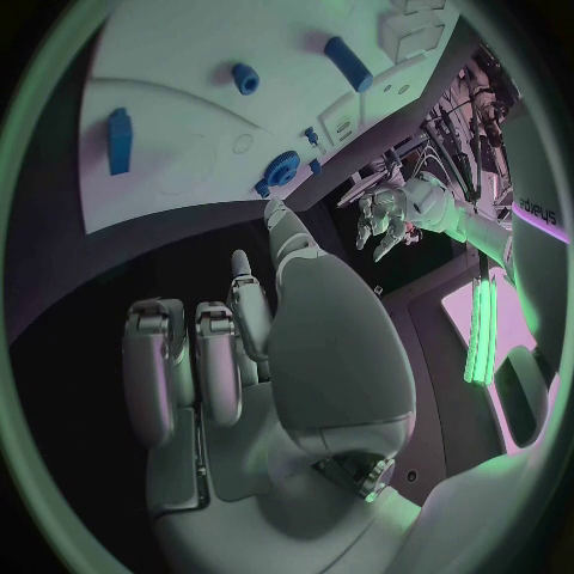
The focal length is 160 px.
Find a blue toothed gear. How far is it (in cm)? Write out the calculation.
Position in the image: (281, 170)
Endpoints: (268, 184), (297, 154)
Span in pixels = sqrt((297 - 268)^2 + (184 - 154)^2) = 42 px
True span ≈ 5.8 cm
Distance from the camera = focal length * true span / span in pixels = 160 * 5.8 / 42 = 22.1 cm
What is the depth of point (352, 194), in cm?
141.7
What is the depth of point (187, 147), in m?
0.100
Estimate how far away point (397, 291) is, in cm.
231.8
